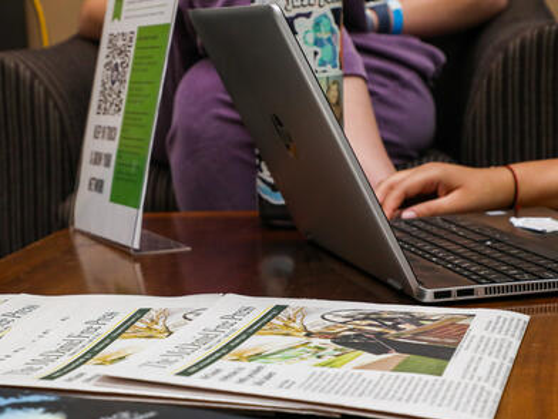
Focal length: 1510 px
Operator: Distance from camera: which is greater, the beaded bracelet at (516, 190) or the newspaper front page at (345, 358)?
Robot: beaded bracelet
